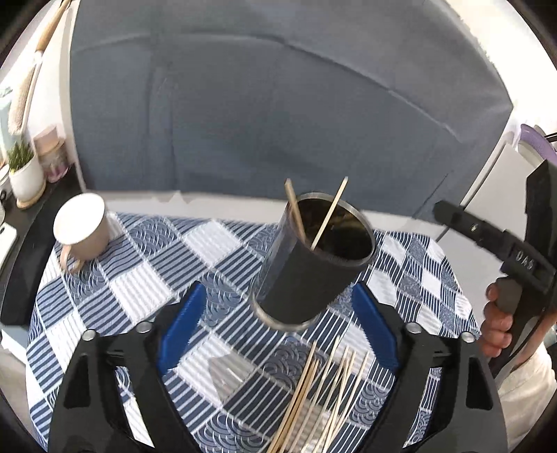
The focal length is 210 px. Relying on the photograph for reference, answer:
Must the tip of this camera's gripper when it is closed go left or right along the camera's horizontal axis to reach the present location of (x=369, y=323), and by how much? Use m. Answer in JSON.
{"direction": "right", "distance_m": 0.044}

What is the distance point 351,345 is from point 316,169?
335mm

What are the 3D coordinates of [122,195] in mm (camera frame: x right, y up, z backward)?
(-333, 68, -368)

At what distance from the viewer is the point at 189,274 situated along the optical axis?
0.972ft

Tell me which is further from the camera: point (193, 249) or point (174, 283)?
point (193, 249)

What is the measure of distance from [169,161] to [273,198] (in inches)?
9.06

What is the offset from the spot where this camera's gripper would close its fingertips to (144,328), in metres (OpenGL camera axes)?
(-0.054, -0.007, 0.062)

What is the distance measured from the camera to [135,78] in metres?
0.22

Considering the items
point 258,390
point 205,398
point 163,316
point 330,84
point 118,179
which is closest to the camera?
point 163,316

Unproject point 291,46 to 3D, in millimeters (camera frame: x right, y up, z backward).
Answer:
(21, 270, -234)

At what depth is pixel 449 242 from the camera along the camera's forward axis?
2.314ft

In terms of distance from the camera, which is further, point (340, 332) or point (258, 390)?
point (340, 332)

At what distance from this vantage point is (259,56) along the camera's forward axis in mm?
242

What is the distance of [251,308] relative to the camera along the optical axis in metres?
0.29

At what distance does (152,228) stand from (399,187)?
581 mm

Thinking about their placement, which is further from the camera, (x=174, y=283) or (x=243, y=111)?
(x=243, y=111)

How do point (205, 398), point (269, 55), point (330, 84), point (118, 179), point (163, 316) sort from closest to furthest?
point (163, 316)
point (205, 398)
point (269, 55)
point (330, 84)
point (118, 179)

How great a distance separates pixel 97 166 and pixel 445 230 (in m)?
1.18

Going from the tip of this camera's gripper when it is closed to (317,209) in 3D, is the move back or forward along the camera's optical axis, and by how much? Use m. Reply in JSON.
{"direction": "forward", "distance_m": 0.120}

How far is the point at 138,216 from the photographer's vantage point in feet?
1.10

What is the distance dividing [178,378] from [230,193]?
0.35 meters

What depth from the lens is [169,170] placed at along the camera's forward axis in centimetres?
35.9

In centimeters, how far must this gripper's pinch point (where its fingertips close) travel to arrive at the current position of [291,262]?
6.8

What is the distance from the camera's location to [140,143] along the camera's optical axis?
303 mm

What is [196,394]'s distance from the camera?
0.18 meters

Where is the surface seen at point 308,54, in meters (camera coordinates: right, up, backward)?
(0.048, 0.265, -0.247)

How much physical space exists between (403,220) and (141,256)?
70.3cm
